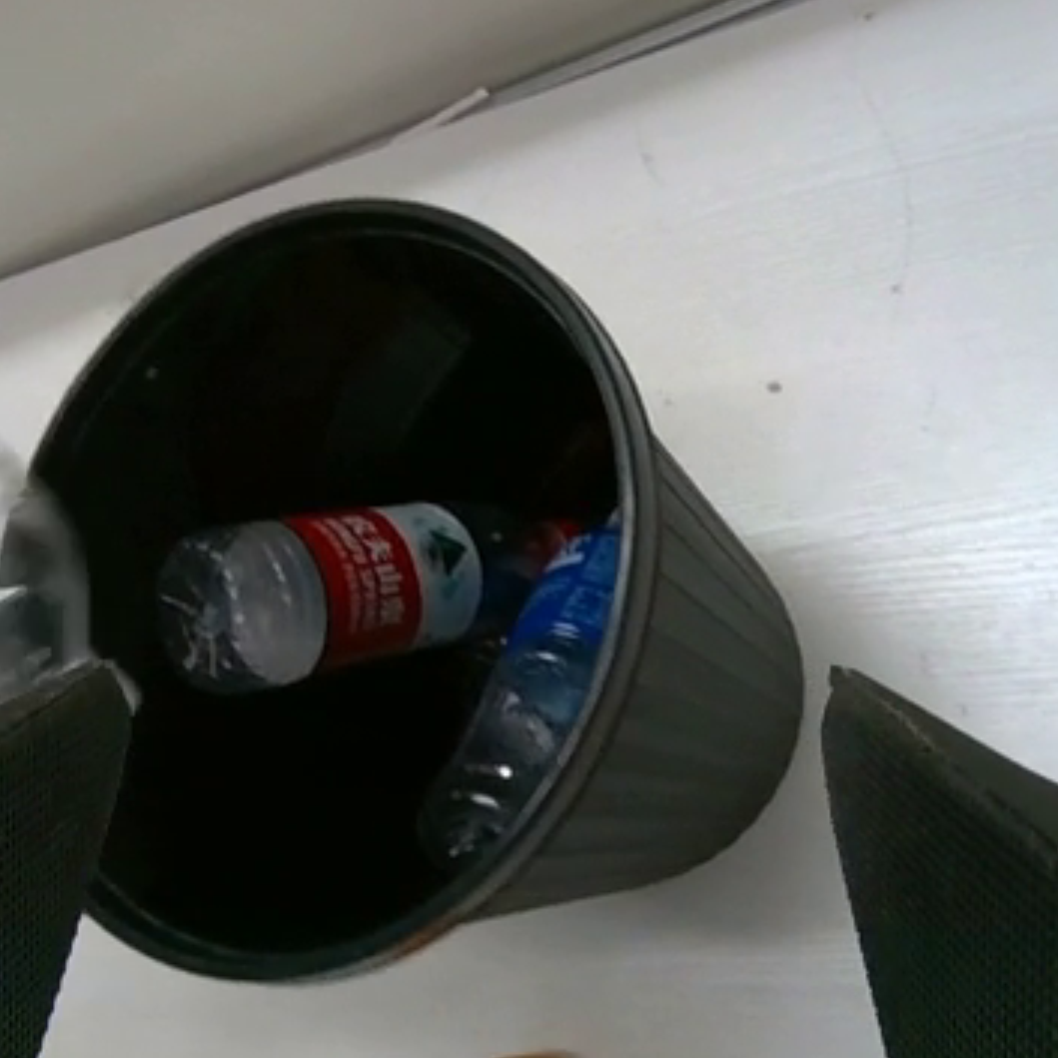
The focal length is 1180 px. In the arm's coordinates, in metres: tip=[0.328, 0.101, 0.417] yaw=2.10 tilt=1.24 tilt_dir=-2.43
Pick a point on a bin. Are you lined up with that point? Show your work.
Bin: pixel (684, 699)
Spot straight below the gripper: (958, 862)
Gap right in the picture ~ -0.048 m
Gap up in the picture ~ 0.039 m
Picture right, in the arm's axes = (cos(yaw), sin(yaw)) = (cos(2.10), sin(2.10)) = (-0.505, 0.863)
Picture up, in the arm's axes = (-sin(yaw), cos(yaw)) = (-0.863, -0.505)
Move = gap right * picture right + gap up * picture up = -0.048 * (-0.505, 0.863) + 0.039 * (-0.863, -0.505) = (-0.009, -0.061) m
Goal = tip + move = (0.328, 0.101) + (-0.009, -0.061) = (0.319, 0.040) m
Distance to move = sqrt((-0.009)**2 + (-0.061)**2) = 0.062 m
Lined up (within 0.02 m)? 0.062 >= 0.02, so no
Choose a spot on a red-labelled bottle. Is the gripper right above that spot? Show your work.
Red-labelled bottle: pixel (310, 594)
Spot straight below the gripper: (958, 862)
Gap right in the picture ~ -0.187 m
Gap up in the picture ~ 0.088 m
Picture right, in the arm's axes = (cos(yaw), sin(yaw)) = (cos(2.10), sin(2.10)) = (-0.505, 0.863)
Picture up, in the arm's axes = (-sin(yaw), cos(yaw)) = (-0.863, -0.505)
Move = gap right * picture right + gap up * picture up = -0.187 * (-0.505, 0.863) + 0.088 * (-0.863, -0.505) = (0.018, -0.206) m
Goal = tip + move = (0.328, 0.101) + (0.018, -0.206) = (0.346, -0.105) m
Distance to move = sqrt(0.018**2 + (-0.206)**2) = 0.207 m
Lined up (within 0.02 m)? 0.207 >= 0.02, so no
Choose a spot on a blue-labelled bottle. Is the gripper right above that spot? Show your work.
Blue-labelled bottle: pixel (534, 684)
Spot straight below the gripper: (958, 862)
Gap right in the picture ~ -0.137 m
Gap up in the picture ~ 0.066 m
Picture right, in the arm's axes = (cos(yaw), sin(yaw)) = (cos(2.10), sin(2.10)) = (-0.505, 0.863)
Picture up, in the arm's axes = (-sin(yaw), cos(yaw)) = (-0.863, -0.505)
Move = gap right * picture right + gap up * picture up = -0.137 * (-0.505, 0.863) + 0.066 * (-0.863, -0.505) = (0.012, -0.152) m
Goal = tip + move = (0.328, 0.101) + (0.012, -0.152) = (0.340, -0.051) m
Distance to move = sqrt(0.012**2 + (-0.152)**2) = 0.152 m
Lined up (within 0.02 m)? 0.152 >= 0.02, so no
